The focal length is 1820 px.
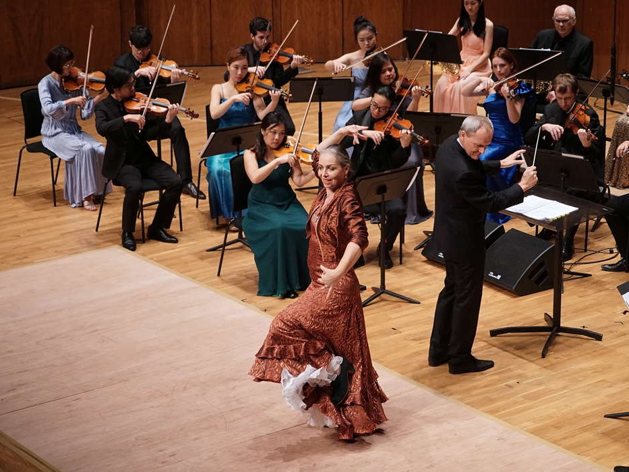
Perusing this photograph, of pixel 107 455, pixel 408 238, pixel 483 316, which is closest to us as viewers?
pixel 107 455

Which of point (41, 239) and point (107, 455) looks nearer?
point (107, 455)

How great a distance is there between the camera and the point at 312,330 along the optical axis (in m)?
7.41

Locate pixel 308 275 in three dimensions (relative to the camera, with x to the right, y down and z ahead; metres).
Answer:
(-0.04, 0.24, 11.15)

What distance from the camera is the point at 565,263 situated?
1173 centimetres

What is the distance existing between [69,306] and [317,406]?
3.43m

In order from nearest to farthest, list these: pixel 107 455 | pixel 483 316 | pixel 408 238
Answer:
pixel 107 455
pixel 483 316
pixel 408 238

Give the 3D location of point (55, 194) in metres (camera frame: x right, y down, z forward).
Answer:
(-2.07, -0.33, 14.53)

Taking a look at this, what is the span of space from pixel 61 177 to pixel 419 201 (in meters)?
3.81

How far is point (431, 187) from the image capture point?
14.5 meters

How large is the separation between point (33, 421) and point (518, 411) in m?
2.20

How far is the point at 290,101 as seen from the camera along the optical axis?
1360cm

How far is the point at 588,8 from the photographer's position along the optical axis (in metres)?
21.1

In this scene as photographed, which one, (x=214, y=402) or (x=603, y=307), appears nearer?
(x=214, y=402)

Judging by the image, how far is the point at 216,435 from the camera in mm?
7915

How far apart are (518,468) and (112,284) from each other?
15.0 feet

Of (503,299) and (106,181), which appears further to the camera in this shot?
(106,181)

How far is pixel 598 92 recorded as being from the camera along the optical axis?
12.9 m

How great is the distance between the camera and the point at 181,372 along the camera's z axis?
9087 millimetres

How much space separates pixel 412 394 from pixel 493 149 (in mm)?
4509

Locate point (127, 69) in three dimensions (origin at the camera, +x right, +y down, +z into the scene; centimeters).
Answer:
(-146, -130, 1415)

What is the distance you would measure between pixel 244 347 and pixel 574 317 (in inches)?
74.7

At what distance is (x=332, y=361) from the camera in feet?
24.4
